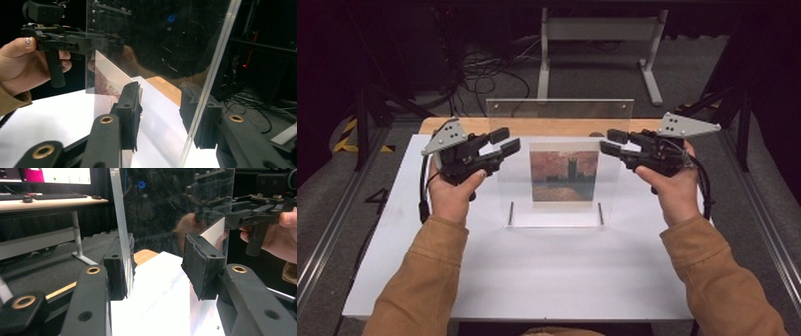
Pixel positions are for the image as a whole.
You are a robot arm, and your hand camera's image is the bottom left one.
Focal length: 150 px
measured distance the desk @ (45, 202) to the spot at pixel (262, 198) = 1.29 m
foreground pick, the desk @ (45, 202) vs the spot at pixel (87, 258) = the desk @ (45, 202)
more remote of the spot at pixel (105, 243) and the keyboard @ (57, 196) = the spot at pixel (105, 243)
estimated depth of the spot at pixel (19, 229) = 1.58 m
